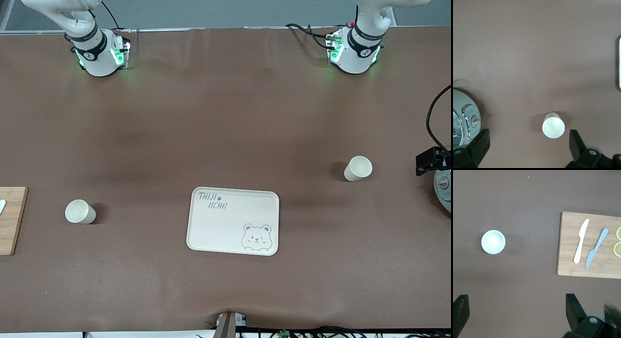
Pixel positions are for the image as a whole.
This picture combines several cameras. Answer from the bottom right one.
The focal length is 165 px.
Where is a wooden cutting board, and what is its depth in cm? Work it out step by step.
Position in the image: (599, 245)
Edges: (598, 277), (602, 215)
Size in the image = √((602 − 598)² + (277 − 215)²) = 62 px
Actual size ≈ 23.8 cm
Depth = focal length × actual size ÷ size in the image = 165 × 23.8 ÷ 62 = 63.3 cm
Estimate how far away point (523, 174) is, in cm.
61.7
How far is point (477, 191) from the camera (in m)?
0.601
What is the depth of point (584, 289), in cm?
63.1
